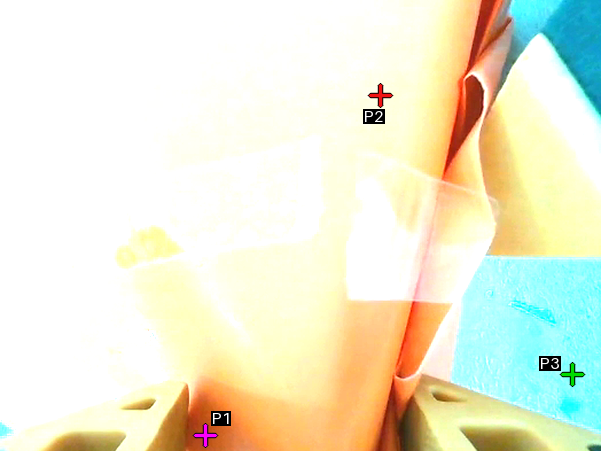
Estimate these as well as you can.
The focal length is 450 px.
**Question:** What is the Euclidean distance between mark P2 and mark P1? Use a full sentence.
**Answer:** Between mark P2 and mark P1, the distance is 6.9 centimeters.

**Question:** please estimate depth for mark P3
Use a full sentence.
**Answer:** The depth of mark P3 is 11.7 centimeters.

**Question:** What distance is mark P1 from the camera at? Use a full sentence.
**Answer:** The picture puts mark P1 at a depth of 8.2 centimeters.

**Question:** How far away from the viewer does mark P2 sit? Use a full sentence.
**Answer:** From where the picture was taken, mark P2 is about 7.5 centimeters away.

